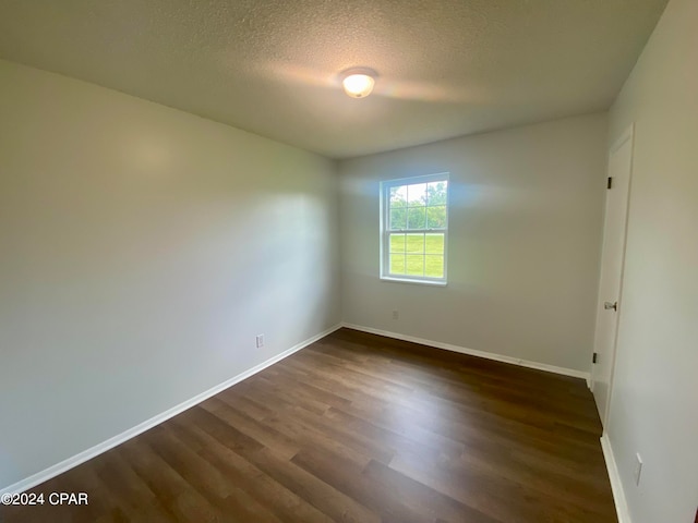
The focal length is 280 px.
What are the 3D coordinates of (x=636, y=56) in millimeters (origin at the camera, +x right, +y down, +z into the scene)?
(1602, -1146, 1588)

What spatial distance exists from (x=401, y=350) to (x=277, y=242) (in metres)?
1.92

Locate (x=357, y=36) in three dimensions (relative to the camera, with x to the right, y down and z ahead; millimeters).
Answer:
(41, -1117, 1413)

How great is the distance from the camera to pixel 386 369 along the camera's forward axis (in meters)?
2.94

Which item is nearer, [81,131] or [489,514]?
[489,514]

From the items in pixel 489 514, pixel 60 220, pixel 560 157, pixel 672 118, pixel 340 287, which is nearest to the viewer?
pixel 672 118

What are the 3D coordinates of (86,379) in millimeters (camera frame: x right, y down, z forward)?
(-1722, 777, 1870)

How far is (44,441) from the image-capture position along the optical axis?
1716 mm

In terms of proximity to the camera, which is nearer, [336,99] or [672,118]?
[672,118]

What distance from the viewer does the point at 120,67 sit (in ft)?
5.41

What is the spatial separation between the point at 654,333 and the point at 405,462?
1.46 meters

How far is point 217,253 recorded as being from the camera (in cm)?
255

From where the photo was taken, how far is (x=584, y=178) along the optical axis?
251 centimetres

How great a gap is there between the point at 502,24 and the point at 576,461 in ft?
8.09

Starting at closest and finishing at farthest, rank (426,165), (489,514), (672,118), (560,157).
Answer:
(672,118)
(489,514)
(560,157)
(426,165)

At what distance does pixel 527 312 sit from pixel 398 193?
78.0 inches

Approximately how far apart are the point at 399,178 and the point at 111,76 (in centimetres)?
272

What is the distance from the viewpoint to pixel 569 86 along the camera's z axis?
6.40 feet

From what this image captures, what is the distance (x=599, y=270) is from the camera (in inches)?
98.4

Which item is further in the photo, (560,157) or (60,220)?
(560,157)

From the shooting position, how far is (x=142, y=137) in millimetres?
2047

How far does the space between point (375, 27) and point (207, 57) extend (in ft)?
3.05

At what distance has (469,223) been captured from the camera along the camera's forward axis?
3102 mm
